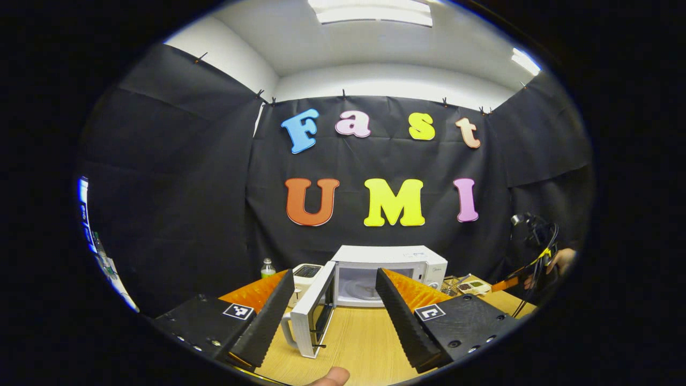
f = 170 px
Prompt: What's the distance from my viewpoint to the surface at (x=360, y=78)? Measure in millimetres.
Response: 1345 millimetres

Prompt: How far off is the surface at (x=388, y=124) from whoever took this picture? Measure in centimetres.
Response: 95.3 centimetres

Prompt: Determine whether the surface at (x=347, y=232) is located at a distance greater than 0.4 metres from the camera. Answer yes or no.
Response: yes

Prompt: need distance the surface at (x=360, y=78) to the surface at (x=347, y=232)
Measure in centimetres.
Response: 164.4 centimetres

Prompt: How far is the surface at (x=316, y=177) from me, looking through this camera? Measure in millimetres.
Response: 931 millimetres

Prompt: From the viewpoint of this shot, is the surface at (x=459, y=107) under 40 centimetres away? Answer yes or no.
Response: no

